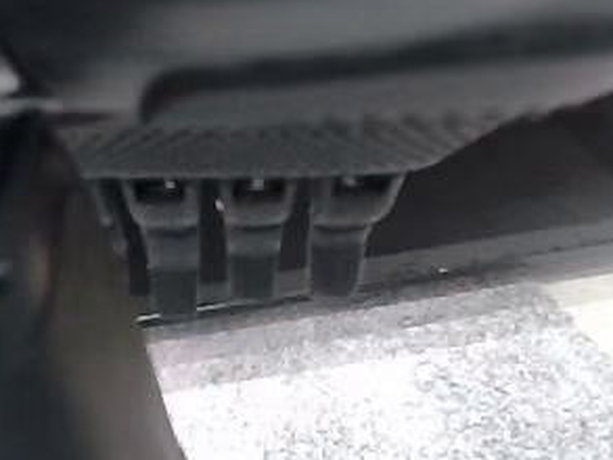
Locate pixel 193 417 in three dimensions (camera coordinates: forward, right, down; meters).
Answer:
(0.517, -0.095, 0.158)

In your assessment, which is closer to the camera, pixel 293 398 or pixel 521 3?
pixel 521 3

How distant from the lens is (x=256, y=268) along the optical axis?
141 millimetres

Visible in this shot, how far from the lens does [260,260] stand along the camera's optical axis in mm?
139

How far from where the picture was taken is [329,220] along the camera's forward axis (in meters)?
0.12

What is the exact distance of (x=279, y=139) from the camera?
0.08 metres

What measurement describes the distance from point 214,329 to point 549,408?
11.69 inches

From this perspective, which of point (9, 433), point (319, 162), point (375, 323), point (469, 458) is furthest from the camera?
point (375, 323)

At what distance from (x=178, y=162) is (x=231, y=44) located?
0.089ft

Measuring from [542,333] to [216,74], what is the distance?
23.94 inches

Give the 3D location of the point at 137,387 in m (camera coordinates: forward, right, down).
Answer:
(0.069, -0.019, 0.018)

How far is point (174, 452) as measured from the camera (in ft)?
0.25

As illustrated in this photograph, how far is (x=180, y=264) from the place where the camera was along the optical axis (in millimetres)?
134

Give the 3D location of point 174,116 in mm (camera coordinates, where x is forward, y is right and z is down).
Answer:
(66, -14, -11)

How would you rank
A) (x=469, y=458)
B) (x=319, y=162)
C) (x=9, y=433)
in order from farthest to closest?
(x=469, y=458)
(x=319, y=162)
(x=9, y=433)

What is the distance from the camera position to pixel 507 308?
2.104 ft

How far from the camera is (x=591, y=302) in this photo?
654 millimetres

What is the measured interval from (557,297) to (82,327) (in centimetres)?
65.1

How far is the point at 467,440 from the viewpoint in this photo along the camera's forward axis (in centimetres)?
51.2

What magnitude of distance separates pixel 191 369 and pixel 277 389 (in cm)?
8.3

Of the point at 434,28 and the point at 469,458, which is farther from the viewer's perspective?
the point at 469,458

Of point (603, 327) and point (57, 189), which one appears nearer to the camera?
point (57, 189)

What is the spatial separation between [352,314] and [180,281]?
502 mm
